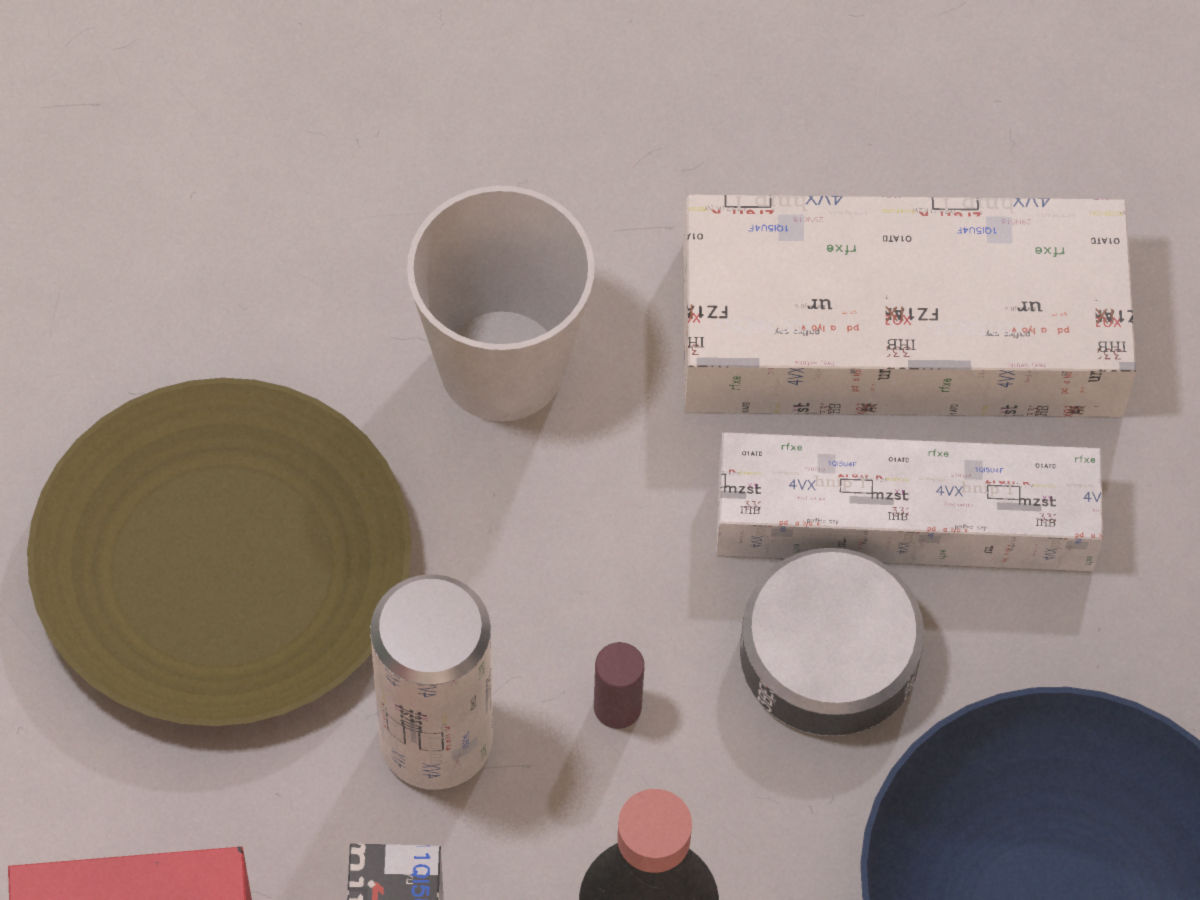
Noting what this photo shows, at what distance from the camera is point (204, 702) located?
75.87 inches

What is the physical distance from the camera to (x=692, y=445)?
2.010 m

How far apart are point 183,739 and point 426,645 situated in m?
0.178

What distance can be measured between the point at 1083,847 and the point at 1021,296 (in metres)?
0.270

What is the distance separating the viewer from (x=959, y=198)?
2016 millimetres

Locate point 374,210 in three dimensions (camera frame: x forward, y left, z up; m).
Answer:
(2.065, 0.113, 0.120)

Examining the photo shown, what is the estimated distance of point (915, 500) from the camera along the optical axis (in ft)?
6.419

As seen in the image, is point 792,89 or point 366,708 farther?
point 792,89

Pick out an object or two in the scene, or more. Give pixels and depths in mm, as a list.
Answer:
- can (433, 681): 1810 mm

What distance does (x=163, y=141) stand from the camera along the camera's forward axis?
208.0 cm

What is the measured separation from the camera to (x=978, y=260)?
6.564ft

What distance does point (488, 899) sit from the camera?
6.249 feet

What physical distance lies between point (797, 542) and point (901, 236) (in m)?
0.162

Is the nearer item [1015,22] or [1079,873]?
[1079,873]

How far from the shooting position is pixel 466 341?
75.57 inches

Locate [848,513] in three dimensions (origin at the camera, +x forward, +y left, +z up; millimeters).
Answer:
(1953, -117, -30)

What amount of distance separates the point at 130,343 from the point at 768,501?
1.077 feet

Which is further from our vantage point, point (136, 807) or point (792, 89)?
point (792, 89)
